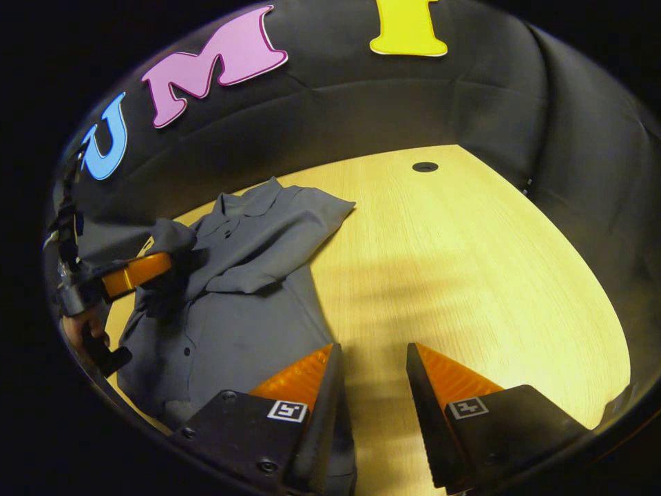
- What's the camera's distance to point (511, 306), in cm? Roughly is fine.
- About 15 centimetres.
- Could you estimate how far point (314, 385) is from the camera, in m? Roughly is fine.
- Looks like 0.09 metres.
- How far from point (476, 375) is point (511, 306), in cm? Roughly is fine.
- I'd say 12 centimetres.
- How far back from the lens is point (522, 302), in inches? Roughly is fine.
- Its depth is about 6 inches.
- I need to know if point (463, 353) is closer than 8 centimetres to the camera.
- No
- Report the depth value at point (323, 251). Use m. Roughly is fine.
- Maybe 0.30 metres.
